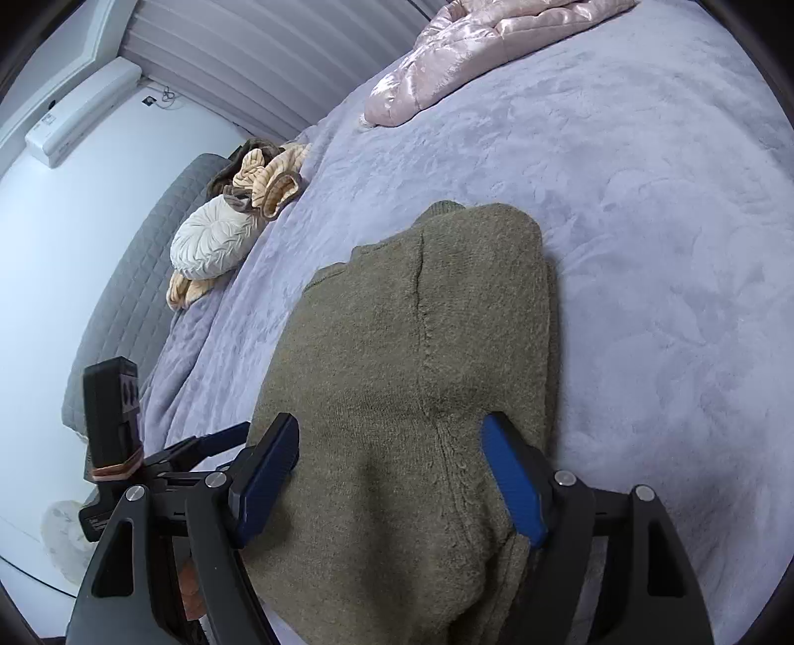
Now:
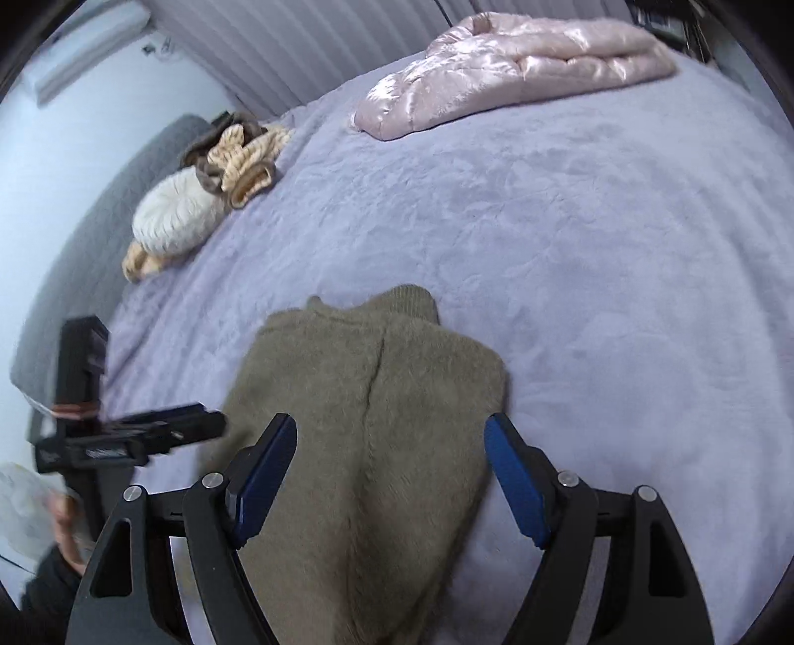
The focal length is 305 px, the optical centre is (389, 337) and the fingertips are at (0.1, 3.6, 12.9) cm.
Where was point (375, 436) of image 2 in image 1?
[430, 324]
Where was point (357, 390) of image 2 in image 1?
[405, 286]
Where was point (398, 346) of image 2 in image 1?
[435, 234]
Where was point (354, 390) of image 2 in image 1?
[402, 287]
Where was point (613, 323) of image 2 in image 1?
[631, 177]
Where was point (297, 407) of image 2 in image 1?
[339, 325]
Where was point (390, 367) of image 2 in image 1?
[432, 255]
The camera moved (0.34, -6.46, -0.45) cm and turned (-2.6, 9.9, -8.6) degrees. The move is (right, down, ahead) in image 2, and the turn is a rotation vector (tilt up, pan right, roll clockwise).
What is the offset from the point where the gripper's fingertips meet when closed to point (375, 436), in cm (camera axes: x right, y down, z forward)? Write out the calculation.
In image 1: (430, 324)
Lens distortion: small
Corrected for the turn = (430, 324) rotated by (2.6, -9.9, 8.6) degrees = (380, 313)
Parallax in y = 313 - 436 = -123 px
Pixels from centre = 313 - 337 = -24 px
Depth = (focal length * move down - pixels from centre * move ahead) / parallax = (305 * (-6.46) - (-24) * (-0.45)) / (-123) = (-1970.3 - 10.8) / (-123) = -1981.1 / (-123) = 16.1 cm
Right of the camera ~ -0.8 cm
Down from the camera ~ 5.4 cm
From the fingertips = (right, down, depth) - fingertips = (-0.8, 5.4, 16.1) - (0.1, 3.6, 12.9) = (-0.9, 1.8, 3.2) cm
Would the fingertips close on that exact spot? no
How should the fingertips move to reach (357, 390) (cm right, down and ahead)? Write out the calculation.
In image 1: (405, 286)
Lens distortion: small
Corrected for the turn = (405, 286) rotated by (2.6, -9.9, 8.6) degrees = (361, 270)
Parallax in y = 270 - 390 = -120 px
Pixels from centre = 270 - 337 = -67 px
Depth = (focal length * move down - pixels from centre * move ahead) / parallax = (305 * (-6.46) - (-67) * (-0.45)) / (-120) = (-1970.3 - 30.15) / (-120) = -2000.45 / (-120) = 16.7 cm
Right of the camera = (x - centre x) * depth / focal length = (357 - 389) * 16.7 / 305 = -1.8 cm
Down from the camera = (y - centre y) * depth / focal length = (390 - 337) * 16.7 / 305 = 2.9 cm
From the fingertips = (right, down, depth) - fingertips = (-1.8, 2.9, 16.7) - (0.1, 3.6, 12.9) = (-1.9, -0.7, 3.8) cm
Would the fingertips close on that exact spot? no
